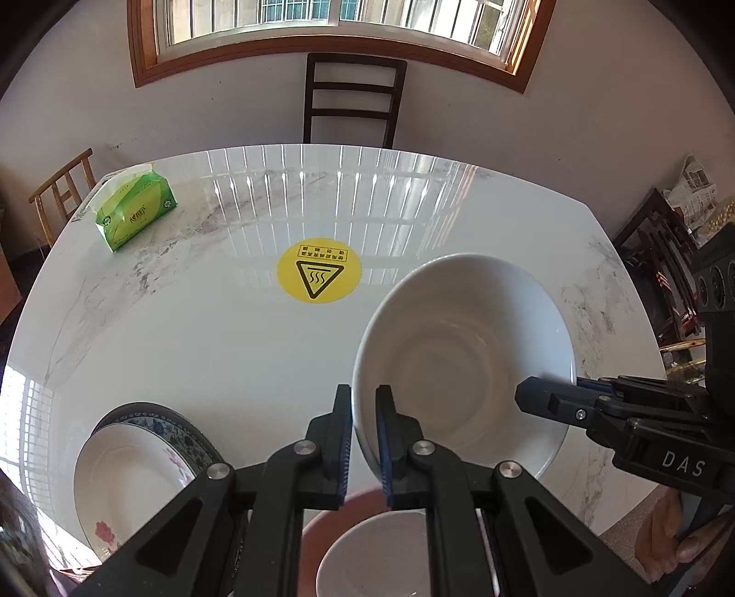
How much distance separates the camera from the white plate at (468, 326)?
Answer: 15.7 cm.
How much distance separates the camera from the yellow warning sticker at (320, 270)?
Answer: 32.5 cm.
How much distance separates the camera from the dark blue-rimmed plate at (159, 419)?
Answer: 19.6 cm.
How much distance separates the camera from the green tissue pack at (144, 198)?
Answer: 30.1 cm.
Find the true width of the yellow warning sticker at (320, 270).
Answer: 9.9 cm.
